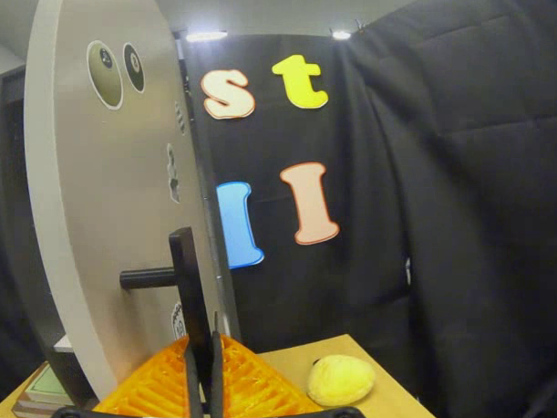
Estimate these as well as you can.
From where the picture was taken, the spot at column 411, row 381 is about 84.6 cm away.
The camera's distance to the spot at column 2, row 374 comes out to 58.9 cm.
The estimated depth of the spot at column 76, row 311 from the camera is 7.6 cm.
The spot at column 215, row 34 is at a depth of 102.4 cm.
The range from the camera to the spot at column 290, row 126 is 105.4 cm.
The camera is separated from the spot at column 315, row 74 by 111.9 cm.
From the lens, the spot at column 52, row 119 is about 7.1 cm away.
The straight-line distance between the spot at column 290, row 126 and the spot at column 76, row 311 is 105.9 cm.
